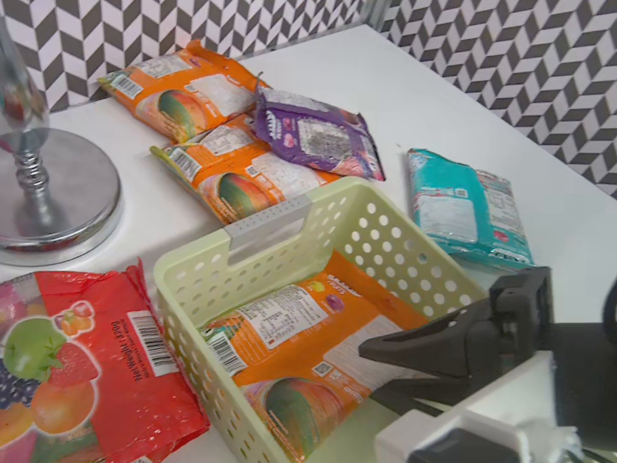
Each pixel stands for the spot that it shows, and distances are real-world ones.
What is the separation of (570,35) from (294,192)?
500mm

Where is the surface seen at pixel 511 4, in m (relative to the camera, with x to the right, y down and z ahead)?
(0.282, -0.303, 0.758)

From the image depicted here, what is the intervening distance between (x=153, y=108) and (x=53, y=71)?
111 millimetres

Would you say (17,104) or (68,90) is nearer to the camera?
(17,104)

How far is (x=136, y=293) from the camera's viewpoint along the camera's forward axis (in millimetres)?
282

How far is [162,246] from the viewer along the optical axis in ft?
1.255

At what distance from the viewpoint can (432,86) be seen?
29.73 inches

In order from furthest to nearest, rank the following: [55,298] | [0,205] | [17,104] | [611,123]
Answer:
[611,123] → [0,205] → [17,104] → [55,298]

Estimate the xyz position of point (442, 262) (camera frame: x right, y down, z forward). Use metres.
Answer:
(0.099, 0.026, 0.363)

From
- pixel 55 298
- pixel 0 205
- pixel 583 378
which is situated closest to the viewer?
pixel 583 378

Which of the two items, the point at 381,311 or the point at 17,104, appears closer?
the point at 17,104

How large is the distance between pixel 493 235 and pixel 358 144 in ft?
0.561

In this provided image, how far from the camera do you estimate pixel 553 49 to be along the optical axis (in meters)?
0.744

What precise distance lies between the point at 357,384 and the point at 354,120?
0.341m

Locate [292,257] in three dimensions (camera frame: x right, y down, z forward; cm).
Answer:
(-1.6, 2.4, 38.5)

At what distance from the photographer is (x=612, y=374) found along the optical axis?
8.10 inches

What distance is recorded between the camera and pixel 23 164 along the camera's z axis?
0.324m

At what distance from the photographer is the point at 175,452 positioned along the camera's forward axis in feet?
0.885

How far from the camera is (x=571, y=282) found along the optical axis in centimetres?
53.9

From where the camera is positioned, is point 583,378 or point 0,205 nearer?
point 583,378

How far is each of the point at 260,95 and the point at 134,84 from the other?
14.0 cm

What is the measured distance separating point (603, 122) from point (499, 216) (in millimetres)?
303

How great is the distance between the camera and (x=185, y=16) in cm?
54.7
